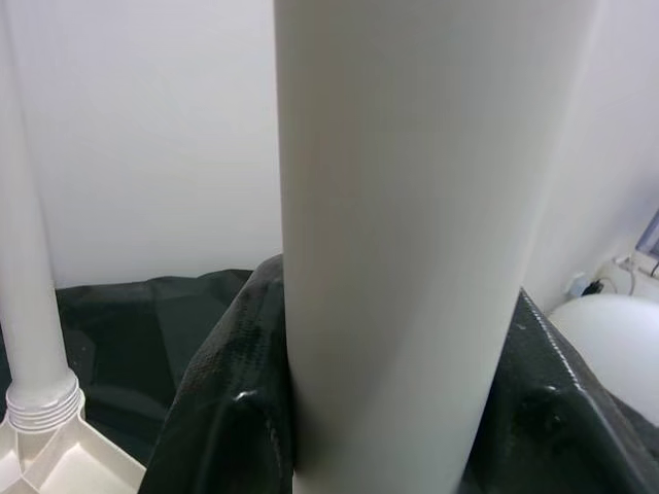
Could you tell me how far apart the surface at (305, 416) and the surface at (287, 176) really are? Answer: ~36 mm
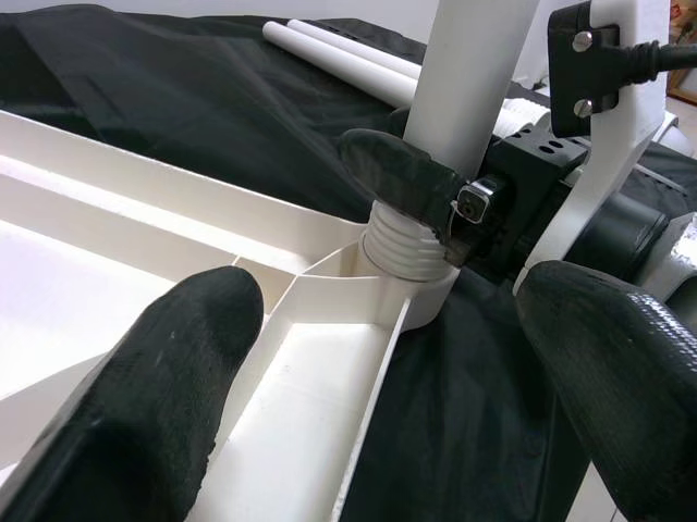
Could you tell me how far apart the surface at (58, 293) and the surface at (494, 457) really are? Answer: ~229 mm
